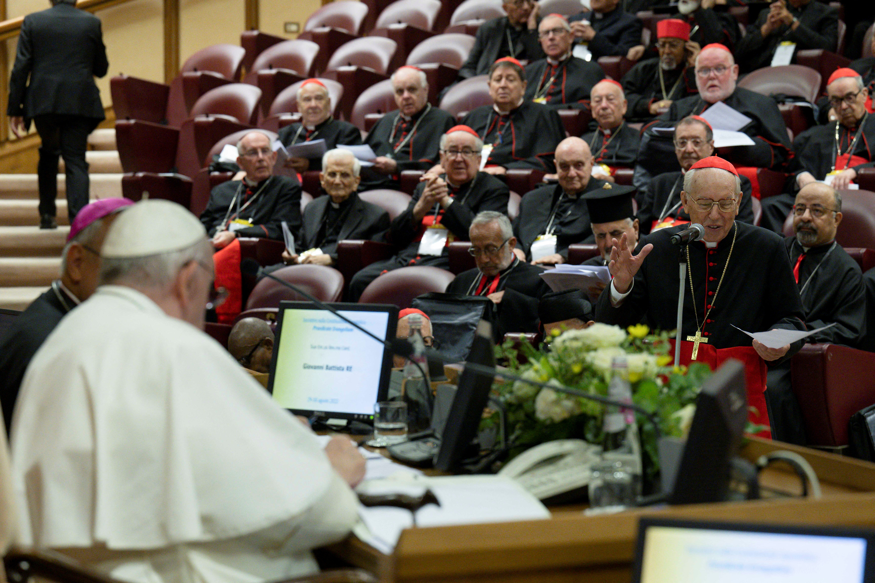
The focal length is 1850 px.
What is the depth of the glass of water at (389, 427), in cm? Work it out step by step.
Opposite edges: (385, 401), (385, 447)
Physical size across the line of sight ≈ 10.7 cm
Size in pixels = 447 - 401 = 46 px
Distance from the camera = focal length · physical size / size in pixels = 1850 · 10.7 / 46 = 430.3 cm
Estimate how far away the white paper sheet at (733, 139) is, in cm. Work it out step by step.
Opposite edges: (713, 144), (754, 141)
Physical size across the line of sight ≈ 20.4 cm
Size in pixels = √((754 - 713)² + (144 - 141)²) = 41 px
Distance from the camera = focal length · physical size / size in pixels = 1850 · 20.4 / 41 = 920.5 cm
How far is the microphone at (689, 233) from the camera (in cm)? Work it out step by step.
Opposite edges: (670, 240), (704, 229)
Physical size across the line of sight ≈ 9.5 cm
Size in pixels = √((704 - 670)² + (240 - 229)²) = 36 px
Distance from the camera = focal length · physical size / size in pixels = 1850 · 9.5 / 36 = 488.2 cm
